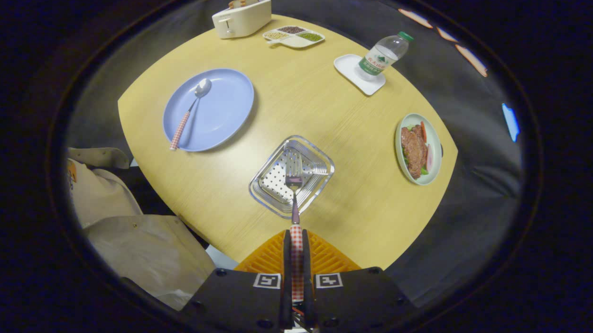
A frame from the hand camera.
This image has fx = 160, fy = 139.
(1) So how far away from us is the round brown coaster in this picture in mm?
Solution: No round brown coaster in view, so I can't say.
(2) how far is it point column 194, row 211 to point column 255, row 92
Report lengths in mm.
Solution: Looks like 334 millimetres.
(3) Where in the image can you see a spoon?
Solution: column 190, row 111
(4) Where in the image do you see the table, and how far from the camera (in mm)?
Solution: column 323, row 103, 317 millimetres
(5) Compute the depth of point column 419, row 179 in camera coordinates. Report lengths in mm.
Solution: It's about 320 millimetres away.
